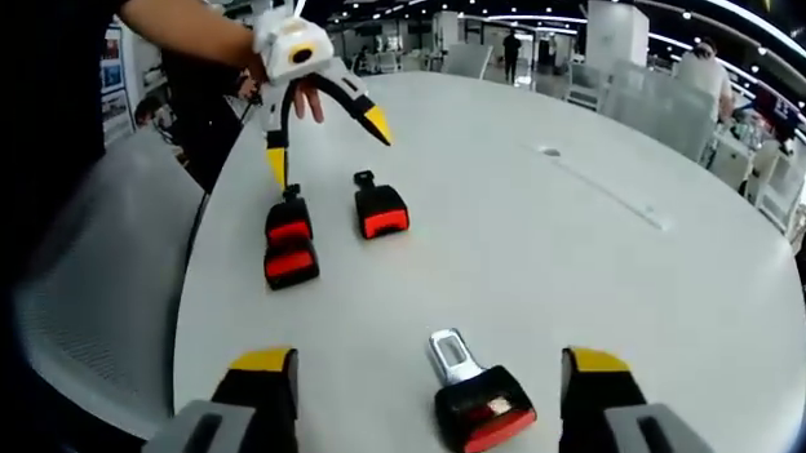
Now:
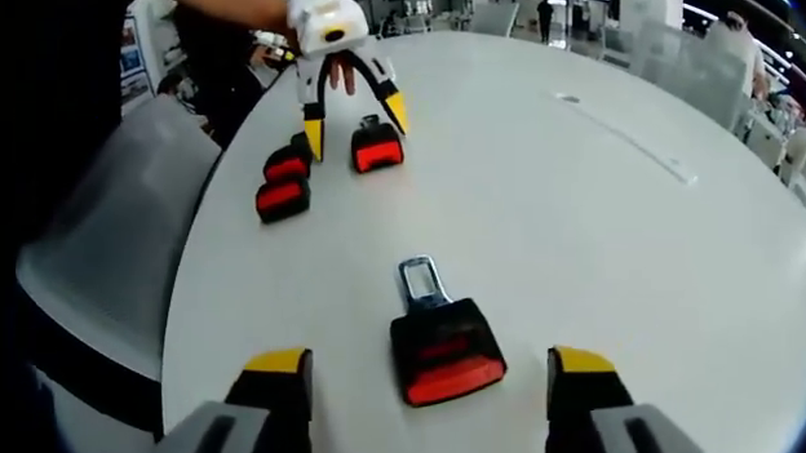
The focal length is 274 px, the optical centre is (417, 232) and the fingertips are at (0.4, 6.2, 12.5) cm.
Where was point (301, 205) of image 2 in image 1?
[312, 273]
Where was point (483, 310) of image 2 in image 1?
[512, 373]
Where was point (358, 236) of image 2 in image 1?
[376, 307]
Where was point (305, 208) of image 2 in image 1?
[315, 275]
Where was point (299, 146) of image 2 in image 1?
[296, 205]
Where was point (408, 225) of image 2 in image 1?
[423, 294]
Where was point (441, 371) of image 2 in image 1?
[486, 426]
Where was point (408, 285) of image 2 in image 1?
[440, 356]
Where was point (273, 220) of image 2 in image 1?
[282, 286]
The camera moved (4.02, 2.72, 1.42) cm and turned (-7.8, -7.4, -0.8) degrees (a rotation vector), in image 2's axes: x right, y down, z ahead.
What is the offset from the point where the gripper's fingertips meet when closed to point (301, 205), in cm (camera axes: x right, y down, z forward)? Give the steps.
In image 1: (312, 273)
Lens distortion: small
Without the rotation = (312, 273) rotated by (7.8, 7.4, 0.8) degrees = (351, 233)
Parallax in x = 351 - 301 = 50 px
Pixels from centre = 351 - 417 = -66 px
Depth = (focal length · move right - pixels from centre · move ahead) / parallax = (274 · 4.02 - (-66) · 1.42) / 50 = (1101.48 - (-93.72)) / 50 = 1195.2 / 50 = 23.9 cm
Right of the camera ≈ -10.8 cm
Down from the camera ≈ -2.5 cm
From the fingertips = (right, down, depth) - fingertips = (-10.8, -2.5, 23.9) - (0.4, 6.2, 12.5) = (-11.2, -8.7, 11.4) cm
Between the fingers? no
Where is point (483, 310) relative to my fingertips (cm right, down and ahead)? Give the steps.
In image 1: (512, 373)
Lens distortion: too large to triangulate
Depth by eye ≈ 15.4 cm
Right of the camera ≈ 3.9 cm
Down from the camera ≈ 4.6 cm
From the fingertips = (right, down, depth) - fingertips = (3.9, 4.6, 15.4) - (0.4, 6.2, 12.5) = (3.5, -1.6, 2.9) cm
Between the fingers? no
